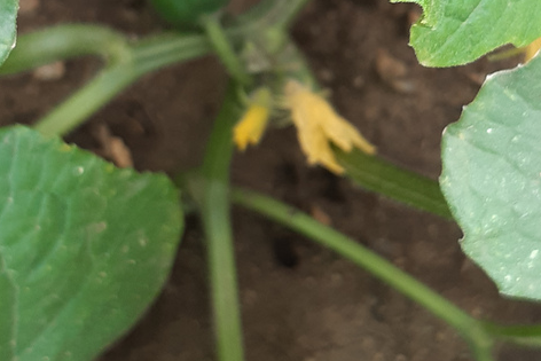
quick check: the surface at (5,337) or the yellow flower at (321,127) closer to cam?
surface at (5,337)
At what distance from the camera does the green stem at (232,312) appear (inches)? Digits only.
18.8
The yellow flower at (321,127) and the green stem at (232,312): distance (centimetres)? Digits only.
6.1
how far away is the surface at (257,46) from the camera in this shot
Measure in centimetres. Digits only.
48.6
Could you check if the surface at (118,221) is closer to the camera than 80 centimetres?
yes
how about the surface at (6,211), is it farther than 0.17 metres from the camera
yes
